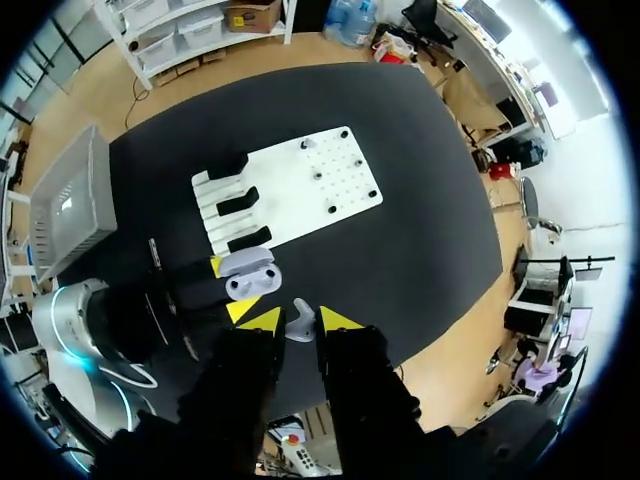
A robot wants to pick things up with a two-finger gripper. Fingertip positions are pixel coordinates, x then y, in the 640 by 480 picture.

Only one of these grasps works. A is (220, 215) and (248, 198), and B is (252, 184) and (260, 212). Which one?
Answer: B

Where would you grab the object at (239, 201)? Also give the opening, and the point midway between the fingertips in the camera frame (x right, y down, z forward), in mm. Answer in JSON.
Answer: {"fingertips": [[235, 192], [244, 217]], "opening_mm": 42, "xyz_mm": [-103, -43, 308]}

